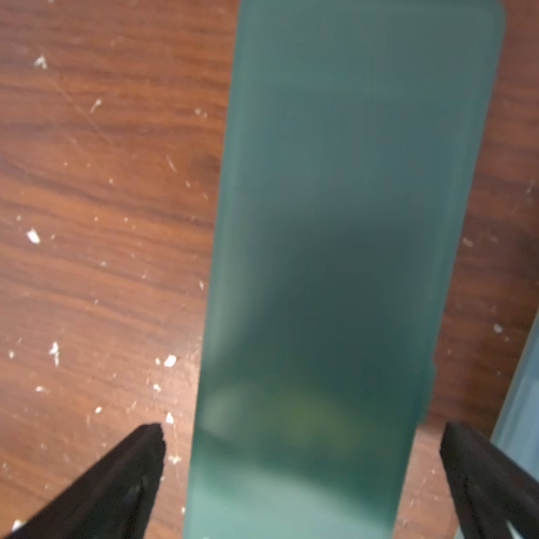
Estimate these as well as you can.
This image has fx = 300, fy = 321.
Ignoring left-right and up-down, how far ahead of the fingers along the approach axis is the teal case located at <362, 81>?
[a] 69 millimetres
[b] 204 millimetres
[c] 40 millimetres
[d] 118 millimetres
c
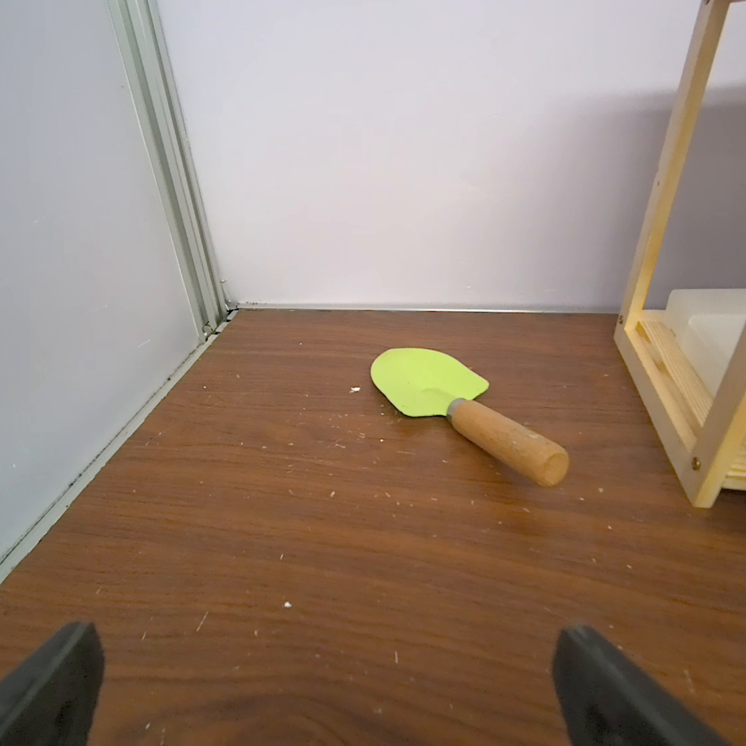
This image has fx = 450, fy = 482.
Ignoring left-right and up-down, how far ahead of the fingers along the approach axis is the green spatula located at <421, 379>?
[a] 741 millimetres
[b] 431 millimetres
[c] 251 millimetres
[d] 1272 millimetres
c
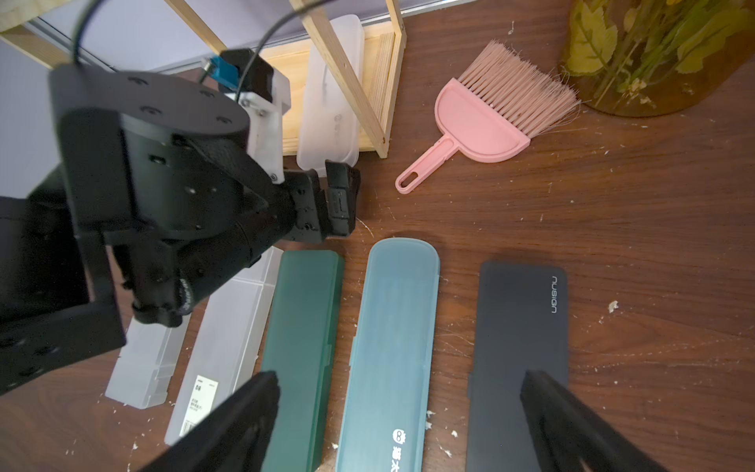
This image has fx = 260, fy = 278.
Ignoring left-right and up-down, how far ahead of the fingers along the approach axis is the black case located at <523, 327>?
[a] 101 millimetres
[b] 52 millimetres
a
